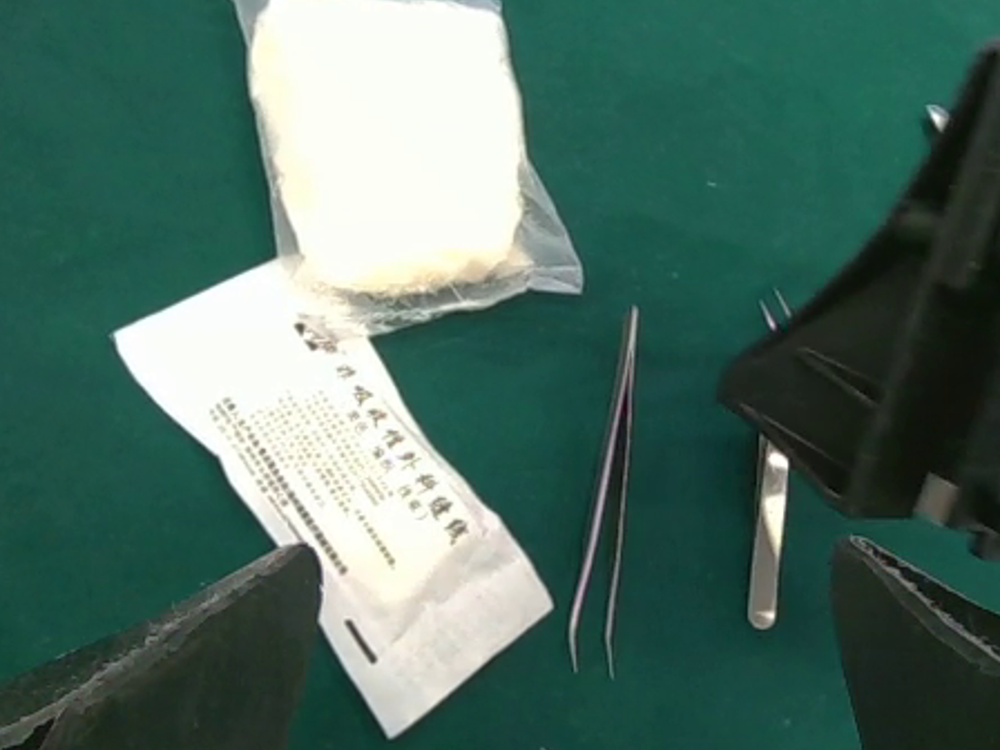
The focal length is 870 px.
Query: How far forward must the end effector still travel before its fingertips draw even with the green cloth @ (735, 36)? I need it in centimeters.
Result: 29.0 cm
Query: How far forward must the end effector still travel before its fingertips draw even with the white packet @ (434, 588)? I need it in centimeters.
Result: 4.0 cm
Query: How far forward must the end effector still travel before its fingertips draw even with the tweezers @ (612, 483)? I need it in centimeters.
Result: 8.3 cm
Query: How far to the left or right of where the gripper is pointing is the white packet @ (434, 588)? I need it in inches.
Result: 1.7 in left
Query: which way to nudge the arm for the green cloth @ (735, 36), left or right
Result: right
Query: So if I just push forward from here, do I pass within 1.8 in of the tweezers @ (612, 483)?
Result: no
